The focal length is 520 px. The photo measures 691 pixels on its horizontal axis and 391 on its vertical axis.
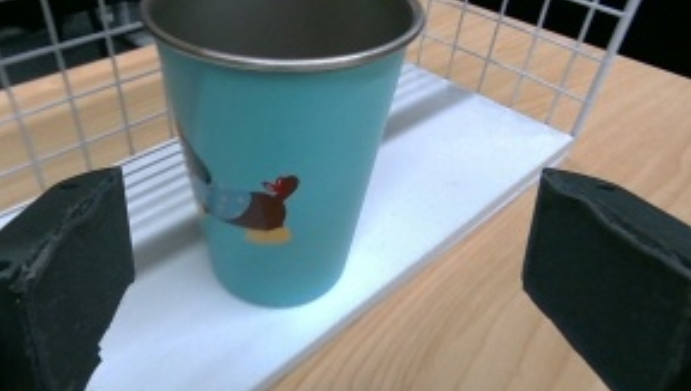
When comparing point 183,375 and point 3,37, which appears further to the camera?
point 3,37

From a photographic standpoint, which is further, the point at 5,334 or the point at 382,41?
the point at 382,41

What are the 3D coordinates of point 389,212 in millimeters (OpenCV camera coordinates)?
(21, 9, 264)

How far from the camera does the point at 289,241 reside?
18.0cm

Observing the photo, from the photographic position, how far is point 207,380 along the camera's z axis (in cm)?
18.1

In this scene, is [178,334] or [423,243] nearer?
[178,334]

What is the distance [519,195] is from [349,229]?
0.493 ft

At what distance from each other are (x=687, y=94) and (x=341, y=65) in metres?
0.403

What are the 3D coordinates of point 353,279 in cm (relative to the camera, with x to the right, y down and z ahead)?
(0.3, 3.6, 22.5)

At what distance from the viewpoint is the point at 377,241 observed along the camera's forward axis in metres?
0.246

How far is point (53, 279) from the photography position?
0.071 m

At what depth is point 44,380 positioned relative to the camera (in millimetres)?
68

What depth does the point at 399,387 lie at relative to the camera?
0.205 m

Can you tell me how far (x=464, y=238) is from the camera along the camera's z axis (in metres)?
0.277

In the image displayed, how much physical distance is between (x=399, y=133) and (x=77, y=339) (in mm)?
263

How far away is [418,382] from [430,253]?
0.211 ft

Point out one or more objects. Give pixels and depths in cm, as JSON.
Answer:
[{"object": "teal metal cup", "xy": [284, 128], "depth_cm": 14.8}]

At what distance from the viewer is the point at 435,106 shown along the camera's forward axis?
0.354 meters
